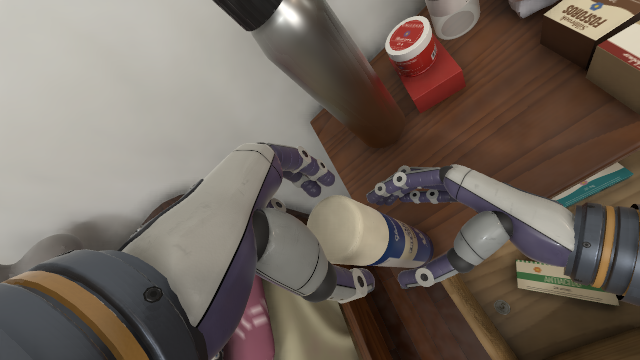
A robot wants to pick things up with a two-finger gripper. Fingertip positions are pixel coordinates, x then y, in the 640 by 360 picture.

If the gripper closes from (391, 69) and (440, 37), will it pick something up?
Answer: Yes

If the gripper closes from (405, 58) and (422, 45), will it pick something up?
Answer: No

